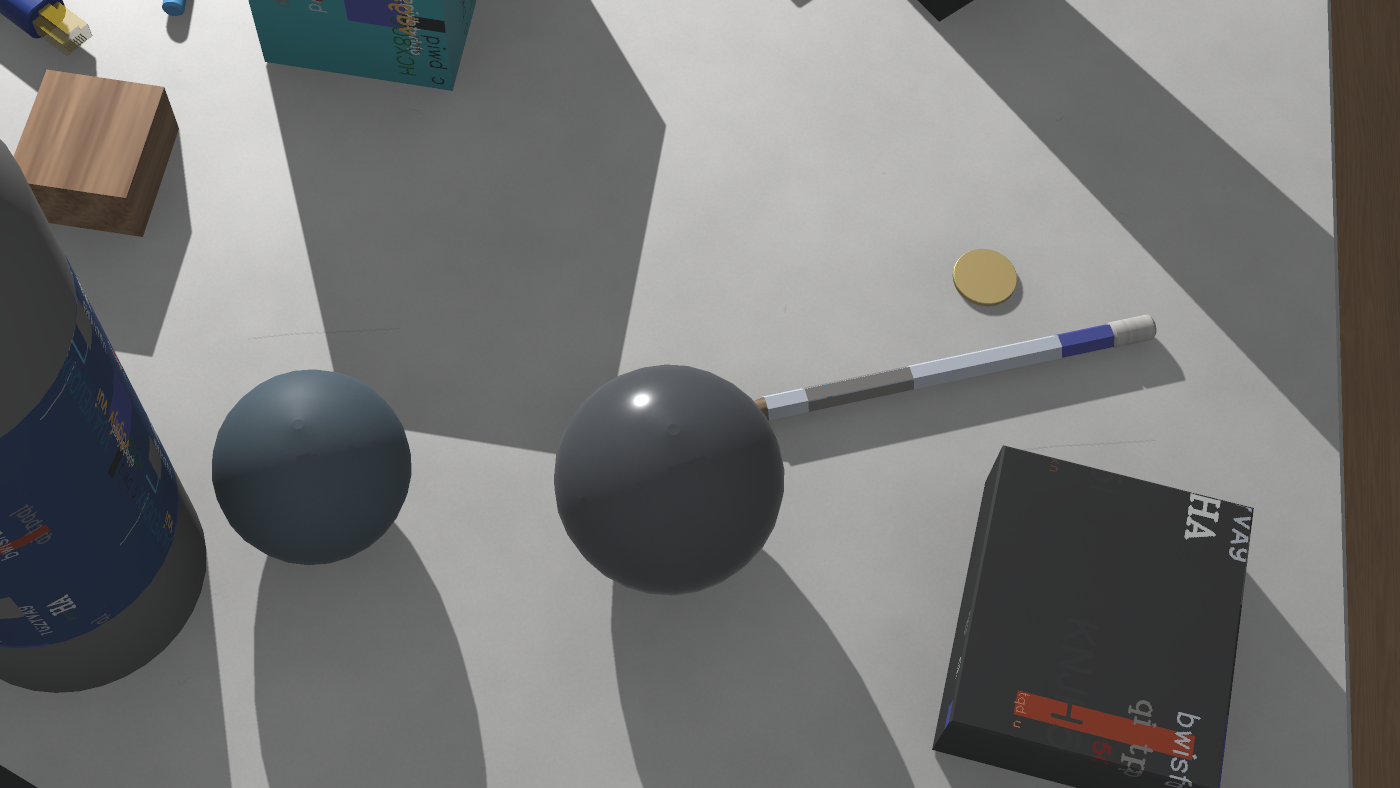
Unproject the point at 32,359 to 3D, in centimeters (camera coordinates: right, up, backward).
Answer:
(-14.2, 0.7, -38.0)

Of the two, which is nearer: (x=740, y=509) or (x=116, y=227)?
(x=740, y=509)

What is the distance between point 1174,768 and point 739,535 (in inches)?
5.34

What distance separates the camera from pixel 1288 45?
64.4 cm

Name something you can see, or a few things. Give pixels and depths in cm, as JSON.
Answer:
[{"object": "ball", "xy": [669, 479], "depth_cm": 48.4}, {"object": "coin", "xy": [984, 277], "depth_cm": 59.0}]

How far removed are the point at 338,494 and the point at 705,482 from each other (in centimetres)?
10.2

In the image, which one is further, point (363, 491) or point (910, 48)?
point (910, 48)

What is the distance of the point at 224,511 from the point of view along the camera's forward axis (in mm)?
506

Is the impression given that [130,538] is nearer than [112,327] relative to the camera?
Yes

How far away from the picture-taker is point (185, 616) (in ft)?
1.714

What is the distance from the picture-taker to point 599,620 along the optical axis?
0.532 meters

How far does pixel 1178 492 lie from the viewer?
52.9cm

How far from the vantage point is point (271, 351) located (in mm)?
567

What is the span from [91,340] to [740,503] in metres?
0.176

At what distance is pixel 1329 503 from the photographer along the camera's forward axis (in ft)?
1.844

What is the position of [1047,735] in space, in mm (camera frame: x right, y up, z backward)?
(96, -94, -493)

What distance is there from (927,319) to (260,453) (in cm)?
22.0

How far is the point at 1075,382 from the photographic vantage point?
1.892ft
